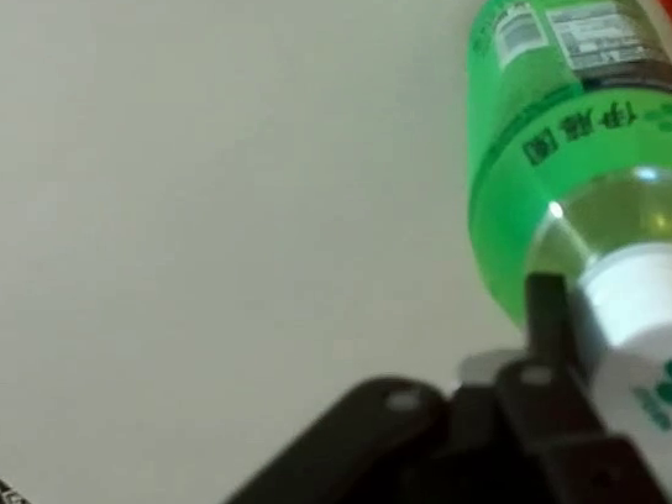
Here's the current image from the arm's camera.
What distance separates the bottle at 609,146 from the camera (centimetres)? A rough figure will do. around 18 cm
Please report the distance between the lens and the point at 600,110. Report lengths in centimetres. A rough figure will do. around 19 cm
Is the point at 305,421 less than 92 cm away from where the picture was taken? yes
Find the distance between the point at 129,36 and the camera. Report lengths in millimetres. around 343 mm
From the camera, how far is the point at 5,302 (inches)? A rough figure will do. around 16 in
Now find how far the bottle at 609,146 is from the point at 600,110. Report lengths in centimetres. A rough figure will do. around 1 cm
